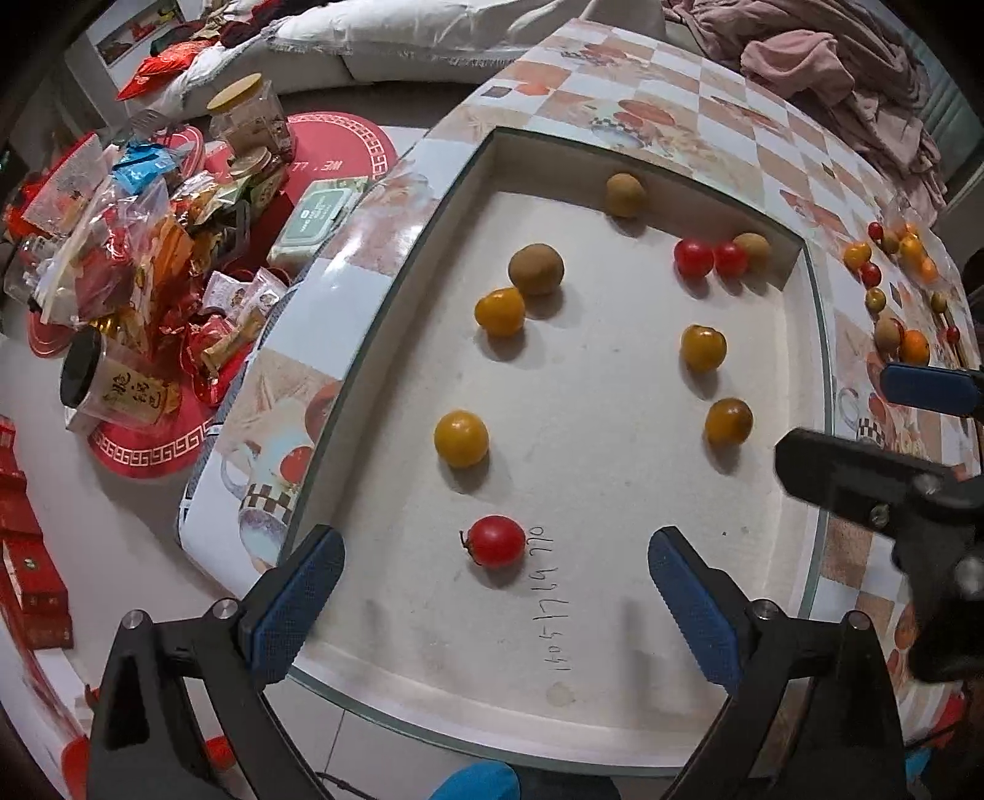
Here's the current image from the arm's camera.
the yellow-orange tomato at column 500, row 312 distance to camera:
154mm
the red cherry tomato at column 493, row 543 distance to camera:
129mm
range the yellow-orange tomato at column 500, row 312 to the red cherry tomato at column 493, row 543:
92mm
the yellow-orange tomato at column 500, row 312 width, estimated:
22mm
